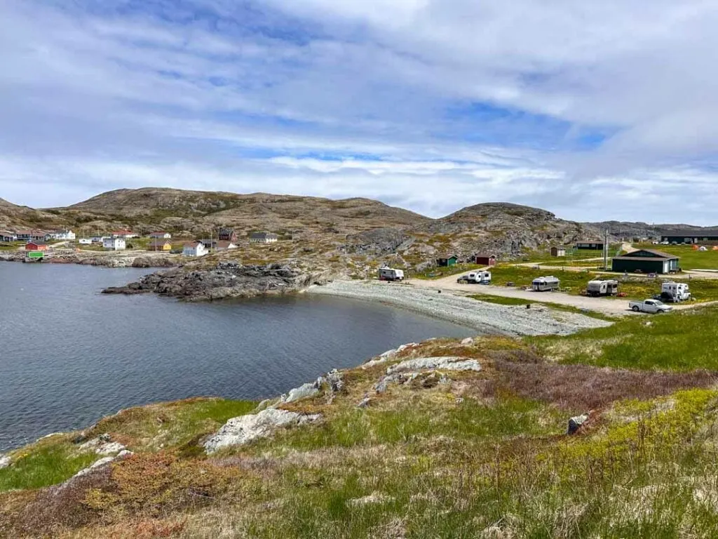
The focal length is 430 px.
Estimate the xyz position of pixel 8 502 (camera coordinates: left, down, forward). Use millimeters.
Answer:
(10512, 6984, 13016)

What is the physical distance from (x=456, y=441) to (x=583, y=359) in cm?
1698

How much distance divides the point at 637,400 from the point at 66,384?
48.1m

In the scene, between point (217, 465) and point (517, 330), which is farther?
point (517, 330)

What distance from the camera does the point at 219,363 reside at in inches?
2041

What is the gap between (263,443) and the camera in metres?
17.6

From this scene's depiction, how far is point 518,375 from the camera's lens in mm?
23891

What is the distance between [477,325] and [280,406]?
53.7 meters

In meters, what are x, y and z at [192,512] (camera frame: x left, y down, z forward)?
(3.71, 5.42, 9.69)

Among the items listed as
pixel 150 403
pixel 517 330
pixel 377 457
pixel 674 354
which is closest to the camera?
pixel 377 457

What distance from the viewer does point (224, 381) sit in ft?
149

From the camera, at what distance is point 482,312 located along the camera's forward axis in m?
77.1

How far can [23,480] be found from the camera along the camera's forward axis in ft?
68.8

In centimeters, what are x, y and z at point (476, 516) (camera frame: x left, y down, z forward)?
(-186, 392, 689)

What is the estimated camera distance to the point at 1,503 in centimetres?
1313

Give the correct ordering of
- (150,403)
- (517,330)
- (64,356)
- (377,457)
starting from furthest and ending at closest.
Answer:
(517,330), (64,356), (150,403), (377,457)

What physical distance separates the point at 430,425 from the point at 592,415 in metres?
6.03

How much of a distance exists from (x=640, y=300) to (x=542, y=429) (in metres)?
69.4

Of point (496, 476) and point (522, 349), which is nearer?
point (496, 476)

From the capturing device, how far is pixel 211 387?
1703 inches

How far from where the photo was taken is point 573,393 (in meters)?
19.0

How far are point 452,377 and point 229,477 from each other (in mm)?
15118

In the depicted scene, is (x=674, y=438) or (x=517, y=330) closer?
(x=674, y=438)
